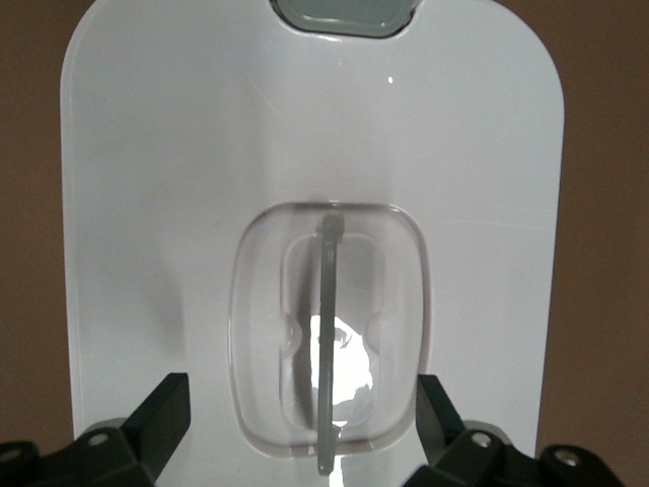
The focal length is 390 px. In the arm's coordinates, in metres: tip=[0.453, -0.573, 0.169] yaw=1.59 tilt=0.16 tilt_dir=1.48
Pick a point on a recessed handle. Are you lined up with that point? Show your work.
Recessed handle: at (331, 346)
Spot straight below the gripper: (298, 375)
Offset right in the image ~ 0.016 m
Offset up in the image ~ 0.013 m
Image right, in the arm's axes = (cos(yaw), sin(yaw)) = (cos(1.59), sin(1.59)) = (-0.019, 1.000)
Image up, in the arm's axes = (-sin(yaw), cos(yaw)) = (-1.000, -0.019)
Move = offset right * image right + offset up * image up = 0.016 * (-0.019, 1.000) + 0.013 * (-1.000, -0.019) = (-0.013, 0.016) m
New position = tip + move = (0.453, -0.573) + (-0.013, 0.016) = (0.440, -0.557) m
Distance to move = sqrt((-0.013)**2 + 0.016**2) = 0.021 m
Lined up (within 0.02 m)? 0.021 >= 0.02, so no
